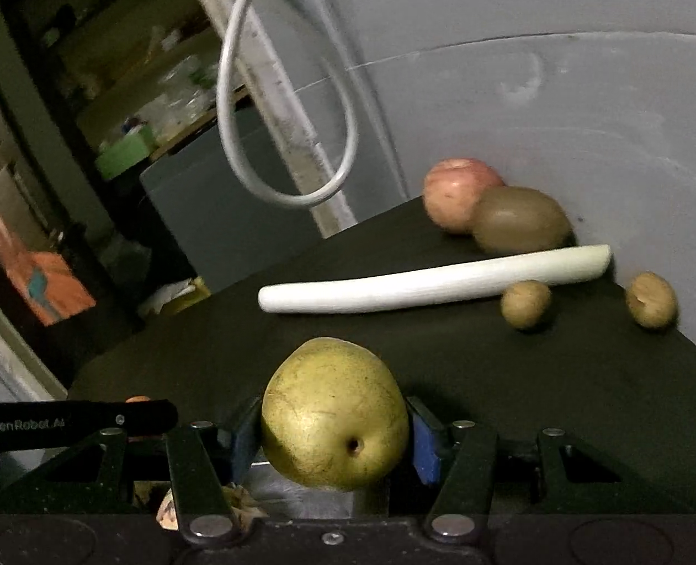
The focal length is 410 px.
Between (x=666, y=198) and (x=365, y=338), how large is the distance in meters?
0.20

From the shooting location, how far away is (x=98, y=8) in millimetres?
1351

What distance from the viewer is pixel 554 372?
184 millimetres

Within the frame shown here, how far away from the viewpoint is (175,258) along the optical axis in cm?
155.3

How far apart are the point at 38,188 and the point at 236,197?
81.0 centimetres

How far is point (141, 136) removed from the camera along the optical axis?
5.198 ft

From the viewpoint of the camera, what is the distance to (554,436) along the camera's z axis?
0.08 m

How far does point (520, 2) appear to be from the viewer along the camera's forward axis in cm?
17.2

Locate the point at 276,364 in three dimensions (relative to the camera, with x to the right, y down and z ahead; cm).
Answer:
(-4.9, 5.6, 27.8)

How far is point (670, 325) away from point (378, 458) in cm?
17.3

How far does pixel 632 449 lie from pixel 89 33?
2.20 m

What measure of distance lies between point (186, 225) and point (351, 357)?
3.217ft

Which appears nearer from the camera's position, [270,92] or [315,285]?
[315,285]

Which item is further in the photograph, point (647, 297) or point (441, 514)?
point (647, 297)

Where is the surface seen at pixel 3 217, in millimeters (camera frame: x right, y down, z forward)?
(-1364, -284, 1216)

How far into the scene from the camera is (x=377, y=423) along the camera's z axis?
11.6cm

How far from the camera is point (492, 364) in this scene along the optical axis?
0.672 feet

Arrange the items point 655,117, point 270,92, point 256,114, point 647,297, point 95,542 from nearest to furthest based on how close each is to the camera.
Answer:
point 95,542 < point 655,117 < point 647,297 < point 270,92 < point 256,114

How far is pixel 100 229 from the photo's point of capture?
1599 mm

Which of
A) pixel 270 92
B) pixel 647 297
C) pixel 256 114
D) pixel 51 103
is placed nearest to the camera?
pixel 647 297

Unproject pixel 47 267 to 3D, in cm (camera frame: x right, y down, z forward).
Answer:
(-117.5, -7.5, 132.0)

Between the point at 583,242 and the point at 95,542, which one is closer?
the point at 95,542

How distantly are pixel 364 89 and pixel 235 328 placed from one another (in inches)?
15.20
